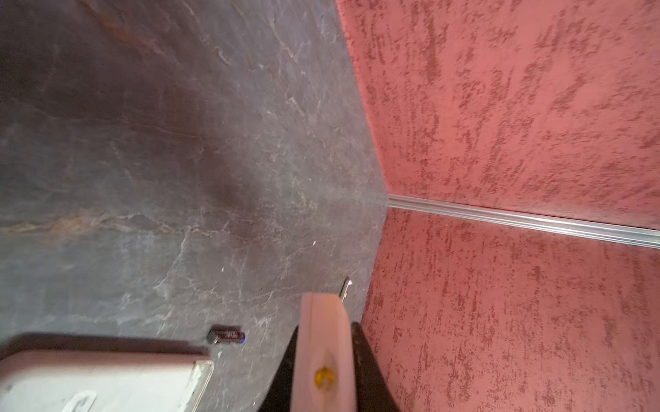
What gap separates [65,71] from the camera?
11.0 cm

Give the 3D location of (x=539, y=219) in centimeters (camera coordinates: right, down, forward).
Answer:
(62.5, 4.2, 68.1)

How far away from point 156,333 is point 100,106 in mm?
142

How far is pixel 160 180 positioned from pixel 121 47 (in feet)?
0.233

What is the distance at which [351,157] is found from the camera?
45.1cm

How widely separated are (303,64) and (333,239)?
0.874 ft

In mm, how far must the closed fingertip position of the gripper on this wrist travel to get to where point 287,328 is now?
266

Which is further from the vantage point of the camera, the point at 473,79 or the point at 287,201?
the point at 473,79

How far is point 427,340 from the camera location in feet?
2.254

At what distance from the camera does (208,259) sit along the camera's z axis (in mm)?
196

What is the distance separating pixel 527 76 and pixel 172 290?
1.672 feet

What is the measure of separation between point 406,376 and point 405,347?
71 millimetres

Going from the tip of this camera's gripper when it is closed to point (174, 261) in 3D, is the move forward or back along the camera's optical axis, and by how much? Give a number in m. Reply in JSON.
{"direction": "forward", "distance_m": 0.077}

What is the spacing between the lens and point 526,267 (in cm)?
67.0

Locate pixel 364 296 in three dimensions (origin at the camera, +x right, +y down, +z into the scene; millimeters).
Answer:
(111, 262, 703)

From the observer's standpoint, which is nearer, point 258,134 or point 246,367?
point 258,134

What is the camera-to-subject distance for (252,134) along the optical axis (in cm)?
21.9

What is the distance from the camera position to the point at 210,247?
19.7 cm

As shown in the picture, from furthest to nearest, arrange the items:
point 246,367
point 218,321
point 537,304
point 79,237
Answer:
point 537,304 > point 246,367 > point 218,321 > point 79,237

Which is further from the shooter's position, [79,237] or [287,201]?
[287,201]

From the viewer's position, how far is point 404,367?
26.85 inches

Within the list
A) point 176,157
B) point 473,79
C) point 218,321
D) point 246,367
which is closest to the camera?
point 176,157

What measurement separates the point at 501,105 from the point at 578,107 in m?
0.103

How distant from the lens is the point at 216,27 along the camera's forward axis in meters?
0.174

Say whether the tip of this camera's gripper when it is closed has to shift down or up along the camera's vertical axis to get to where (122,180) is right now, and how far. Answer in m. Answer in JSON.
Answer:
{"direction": "up", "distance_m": 0.064}

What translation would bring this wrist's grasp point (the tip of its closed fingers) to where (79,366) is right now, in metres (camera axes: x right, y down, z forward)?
(-0.127, 0.028, 0.026)

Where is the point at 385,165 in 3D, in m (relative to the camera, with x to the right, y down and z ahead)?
(0.178, -0.111, 0.710)
